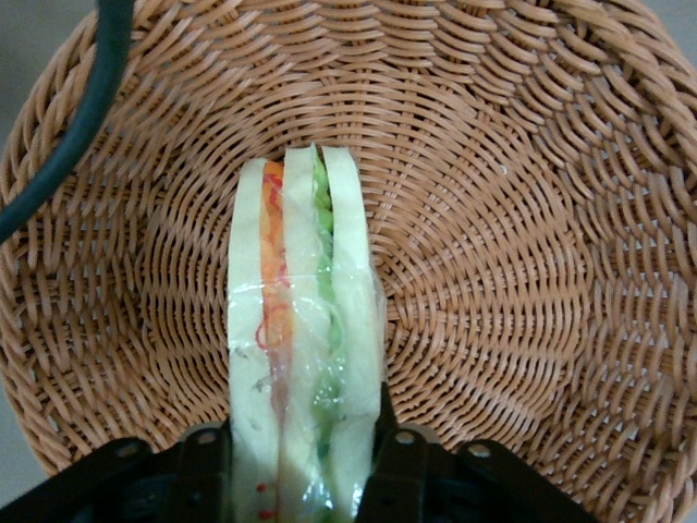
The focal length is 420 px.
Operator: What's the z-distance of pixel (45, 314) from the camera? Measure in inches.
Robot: ~7.0 in
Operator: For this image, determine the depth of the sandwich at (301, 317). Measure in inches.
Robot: ~4.9 in
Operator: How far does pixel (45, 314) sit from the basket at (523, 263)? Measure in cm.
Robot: ~20.9 cm
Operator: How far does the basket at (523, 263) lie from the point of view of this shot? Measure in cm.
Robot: ~18.9 cm
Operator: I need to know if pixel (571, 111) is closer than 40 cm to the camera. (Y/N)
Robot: Y
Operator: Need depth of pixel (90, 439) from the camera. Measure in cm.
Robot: ~19.1 cm
